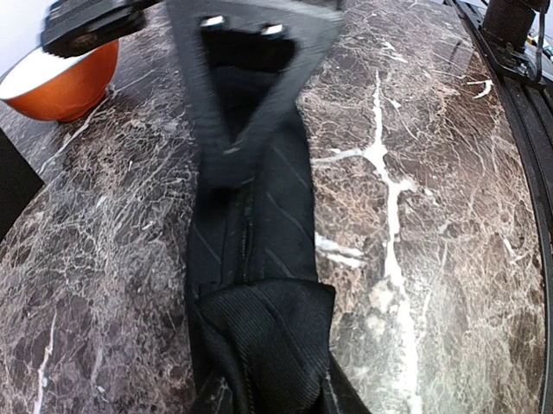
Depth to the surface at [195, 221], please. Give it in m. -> About 0.141 m.
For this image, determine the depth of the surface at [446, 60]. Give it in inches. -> About 9.1 in.
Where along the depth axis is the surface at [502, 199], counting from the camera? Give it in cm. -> About 14.0 cm.
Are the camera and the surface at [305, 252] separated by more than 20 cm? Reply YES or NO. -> NO.
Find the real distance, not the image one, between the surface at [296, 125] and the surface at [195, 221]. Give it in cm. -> About 8.5 cm.
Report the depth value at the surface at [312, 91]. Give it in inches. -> About 7.9 in.
